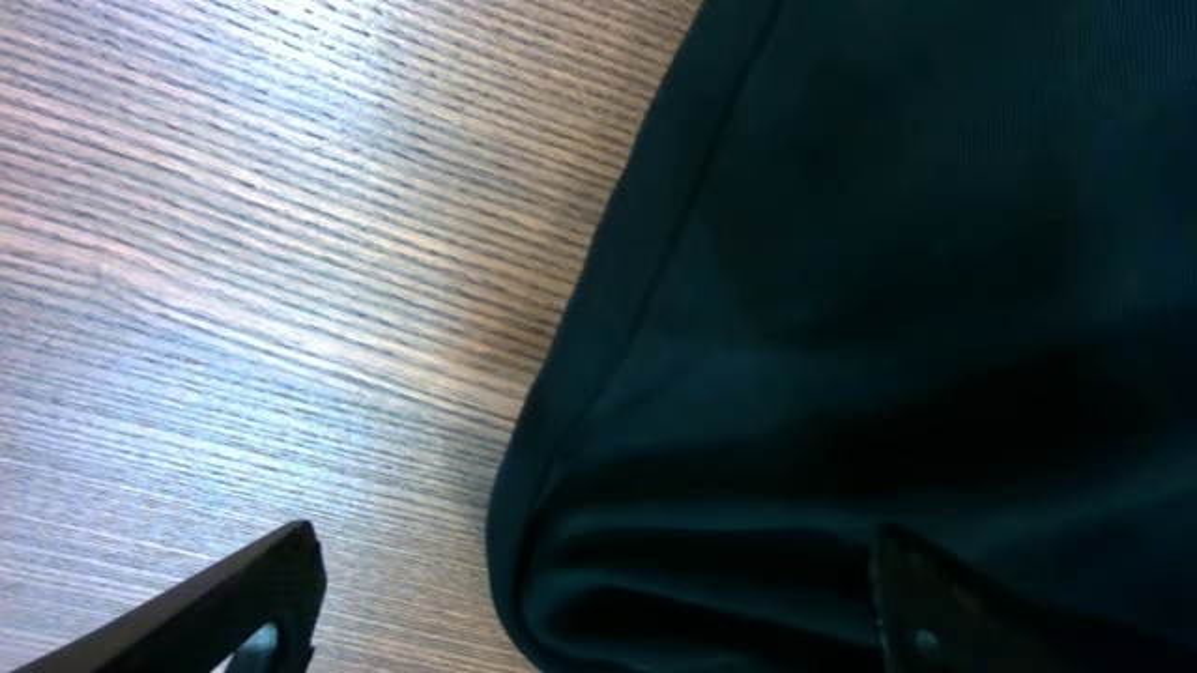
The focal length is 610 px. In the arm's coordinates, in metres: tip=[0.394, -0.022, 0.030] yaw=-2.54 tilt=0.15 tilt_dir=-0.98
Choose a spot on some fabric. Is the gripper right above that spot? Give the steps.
Fabric: pixel (874, 343)
Going straight down, the gripper lands at: (594, 445)
Error right in the picture ≈ 0.056 m
Error up in the picture ≈ 0.025 m
Picture right, in the arm's axes = (cos(yaw), sin(yaw)) = (cos(-2.54), sin(-2.54)) = (-0.824, -0.566)
Picture up, in the arm's axes = (-sin(yaw), cos(yaw)) = (0.566, -0.824)
Move = error right · picture right + error up · picture up = 0.056 · (-0.824, -0.566) + 0.025 · (0.566, -0.824) = (-0.032, -0.052) m
Target = tip + move = (0.394, -0.022) + (-0.032, -0.052) = (0.362, -0.074) m
Length of the move = √((-0.032)² + (-0.052)²) = 0.061 m
Lined up (within 0.02 m)? 0.061 ≥ 0.02, so no
